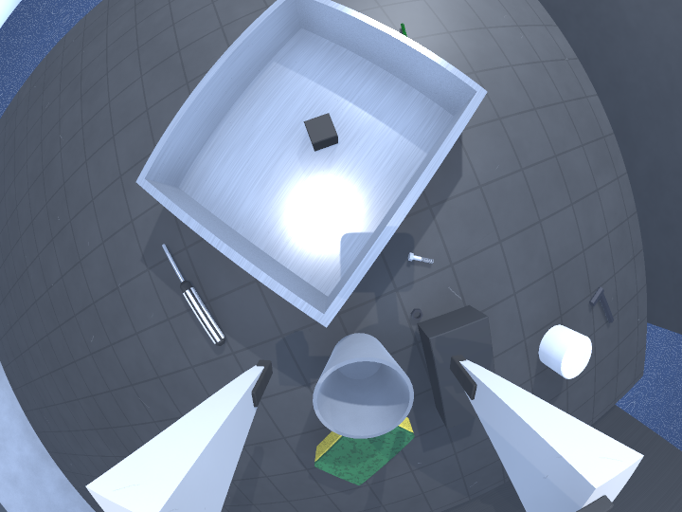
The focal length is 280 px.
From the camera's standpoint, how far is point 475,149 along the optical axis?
242 mm

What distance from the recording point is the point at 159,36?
0.761ft

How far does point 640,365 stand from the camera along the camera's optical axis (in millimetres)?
261

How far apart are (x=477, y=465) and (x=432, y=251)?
295 mm

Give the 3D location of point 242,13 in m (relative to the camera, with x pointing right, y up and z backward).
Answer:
(-0.113, 0.280, -0.231)

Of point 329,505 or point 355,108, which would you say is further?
point 329,505

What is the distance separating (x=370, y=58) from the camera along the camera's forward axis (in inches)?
8.92

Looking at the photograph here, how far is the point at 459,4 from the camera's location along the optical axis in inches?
8.89

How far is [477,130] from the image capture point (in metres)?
0.240

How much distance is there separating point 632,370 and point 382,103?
0.550 m

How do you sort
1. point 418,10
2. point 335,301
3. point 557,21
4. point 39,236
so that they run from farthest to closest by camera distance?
point 557,21, point 39,236, point 418,10, point 335,301

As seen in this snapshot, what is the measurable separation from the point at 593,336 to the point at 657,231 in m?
0.319

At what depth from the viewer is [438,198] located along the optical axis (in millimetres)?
246

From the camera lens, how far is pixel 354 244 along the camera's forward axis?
0.248 meters

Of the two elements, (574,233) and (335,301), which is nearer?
(335,301)

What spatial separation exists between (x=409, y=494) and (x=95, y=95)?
0.683 metres

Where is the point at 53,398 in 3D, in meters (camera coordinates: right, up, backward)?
(-0.527, -0.261, -0.278)
